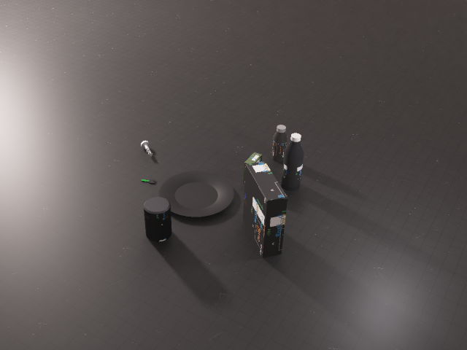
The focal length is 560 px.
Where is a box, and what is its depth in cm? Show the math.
Position in the image: (264, 208)
Edge pixels: (262, 257), (267, 166)
Span in pixels = sqrt((267 - 262)**2 + (257 - 166)**2) = 91 px
True span ~ 25.2 cm
Distance = focal length * true span / span in pixels = 560 * 25.2 / 91 = 155.1 cm
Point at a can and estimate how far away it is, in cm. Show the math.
Position in the image: (157, 219)
Edge pixels: (156, 197), (159, 241)
Span in pixels = sqrt((159 - 156)**2 + (241 - 197)**2) = 44 px
True span ~ 12.6 cm
Distance = focal length * true span / span in pixels = 560 * 12.6 / 44 = 160.4 cm
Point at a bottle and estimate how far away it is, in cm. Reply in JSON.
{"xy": [279, 144], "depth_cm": 187.8}
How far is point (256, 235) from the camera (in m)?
1.561
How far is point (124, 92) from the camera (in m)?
2.298
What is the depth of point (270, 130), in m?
2.087
